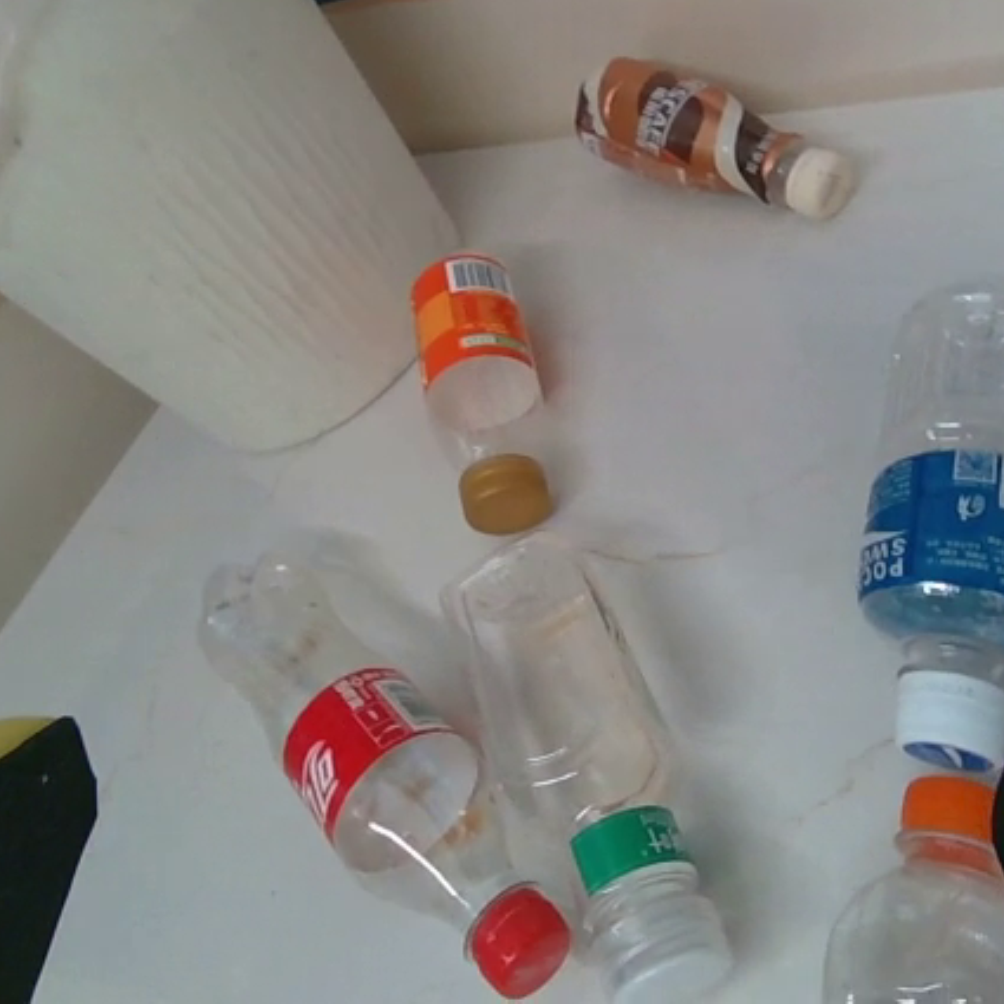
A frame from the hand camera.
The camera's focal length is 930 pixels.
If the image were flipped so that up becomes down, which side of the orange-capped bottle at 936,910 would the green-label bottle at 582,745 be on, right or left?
Left
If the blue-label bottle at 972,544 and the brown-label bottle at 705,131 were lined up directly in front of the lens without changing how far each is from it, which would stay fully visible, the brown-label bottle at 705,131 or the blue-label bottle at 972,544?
The blue-label bottle
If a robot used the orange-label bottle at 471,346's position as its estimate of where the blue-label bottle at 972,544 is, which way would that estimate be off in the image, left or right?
Left
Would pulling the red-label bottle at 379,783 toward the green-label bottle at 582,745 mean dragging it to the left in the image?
No
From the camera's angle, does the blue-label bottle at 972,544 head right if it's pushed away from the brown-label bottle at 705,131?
Yes
